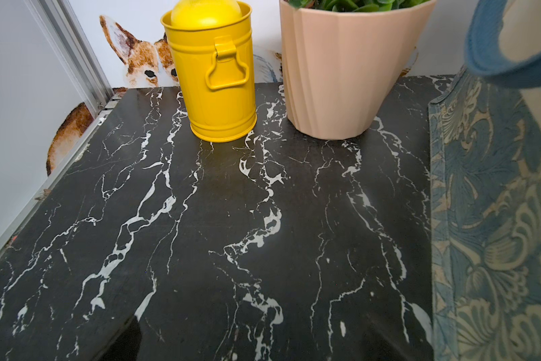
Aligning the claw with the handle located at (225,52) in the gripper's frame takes two centimetres left and eleven centimetres up.
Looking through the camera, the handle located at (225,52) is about twenty-one centimetres away.
